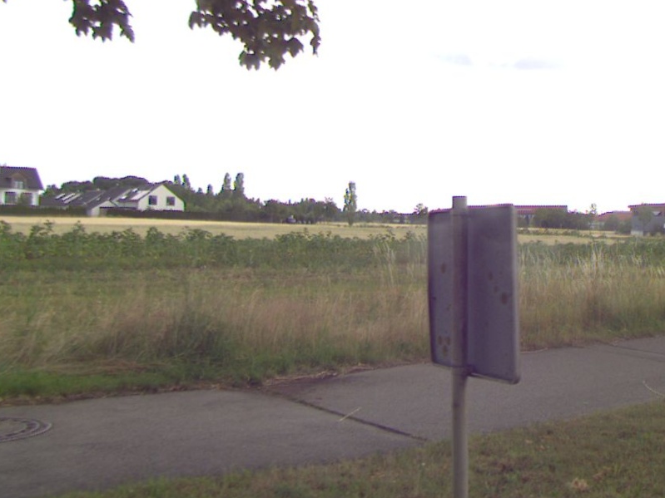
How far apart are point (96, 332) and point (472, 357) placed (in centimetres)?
399

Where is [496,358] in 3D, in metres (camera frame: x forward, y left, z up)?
(9.12, -1.85, -1.18)

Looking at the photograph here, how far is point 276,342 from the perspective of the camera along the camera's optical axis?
29.1 ft

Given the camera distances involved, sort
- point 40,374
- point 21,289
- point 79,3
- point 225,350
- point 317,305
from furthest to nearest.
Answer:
point 21,289 → point 317,305 → point 225,350 → point 40,374 → point 79,3

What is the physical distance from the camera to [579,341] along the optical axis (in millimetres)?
10455

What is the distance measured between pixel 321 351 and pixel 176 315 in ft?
5.06

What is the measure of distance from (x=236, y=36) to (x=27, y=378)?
4227 mm

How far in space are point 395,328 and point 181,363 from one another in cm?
291

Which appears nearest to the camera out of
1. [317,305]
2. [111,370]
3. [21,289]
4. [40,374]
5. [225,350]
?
[40,374]

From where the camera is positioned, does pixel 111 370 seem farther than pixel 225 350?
No

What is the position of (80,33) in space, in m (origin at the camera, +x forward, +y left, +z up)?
(4.60, 1.34, 1.12)

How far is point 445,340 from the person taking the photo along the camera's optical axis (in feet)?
31.5

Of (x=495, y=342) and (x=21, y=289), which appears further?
(x=21, y=289)

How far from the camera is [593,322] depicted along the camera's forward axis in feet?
38.1

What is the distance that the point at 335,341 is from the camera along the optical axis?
8962 millimetres

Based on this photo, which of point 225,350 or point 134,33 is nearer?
point 134,33

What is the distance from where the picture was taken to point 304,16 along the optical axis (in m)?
3.91

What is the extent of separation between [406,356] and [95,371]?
3295 mm

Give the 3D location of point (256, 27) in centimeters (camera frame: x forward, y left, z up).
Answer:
(414, 37, 106)

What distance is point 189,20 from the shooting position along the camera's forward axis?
14.5 feet

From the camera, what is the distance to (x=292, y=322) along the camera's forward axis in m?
9.35

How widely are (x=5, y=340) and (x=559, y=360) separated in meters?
5.66

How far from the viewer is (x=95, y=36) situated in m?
4.69
